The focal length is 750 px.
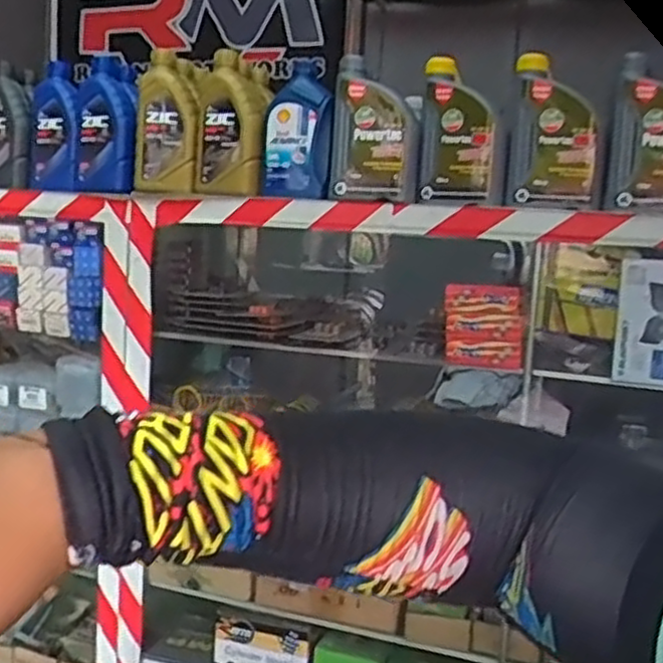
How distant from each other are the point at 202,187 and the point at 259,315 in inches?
9.47

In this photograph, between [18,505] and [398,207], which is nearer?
[18,505]

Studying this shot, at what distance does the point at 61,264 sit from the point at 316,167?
516 millimetres

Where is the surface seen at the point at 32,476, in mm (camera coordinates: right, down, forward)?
(-117, 57, 293)

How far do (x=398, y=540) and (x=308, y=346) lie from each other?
3.046 ft

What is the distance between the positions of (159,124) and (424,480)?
1.078 metres

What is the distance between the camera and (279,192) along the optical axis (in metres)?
1.270

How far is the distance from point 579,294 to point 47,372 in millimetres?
1518

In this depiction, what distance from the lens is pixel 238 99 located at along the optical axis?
1249mm

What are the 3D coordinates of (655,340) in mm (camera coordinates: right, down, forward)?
(465, 12, 1075)

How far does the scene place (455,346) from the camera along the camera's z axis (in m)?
1.174

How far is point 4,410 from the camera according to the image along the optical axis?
1435 mm

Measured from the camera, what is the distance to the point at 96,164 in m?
1.325

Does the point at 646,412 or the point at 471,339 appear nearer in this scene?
the point at 471,339

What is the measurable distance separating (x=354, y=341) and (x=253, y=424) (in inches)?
37.12

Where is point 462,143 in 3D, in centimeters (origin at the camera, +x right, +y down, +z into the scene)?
(20.3, -29.2, 115.7)

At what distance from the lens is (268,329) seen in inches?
51.07

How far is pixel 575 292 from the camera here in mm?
2237

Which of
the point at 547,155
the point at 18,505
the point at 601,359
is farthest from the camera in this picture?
the point at 601,359

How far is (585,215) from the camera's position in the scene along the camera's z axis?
1.077 m

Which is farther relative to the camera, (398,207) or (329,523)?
(398,207)

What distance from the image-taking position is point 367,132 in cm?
116.5

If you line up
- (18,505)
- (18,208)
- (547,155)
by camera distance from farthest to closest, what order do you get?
(18,208) → (547,155) → (18,505)
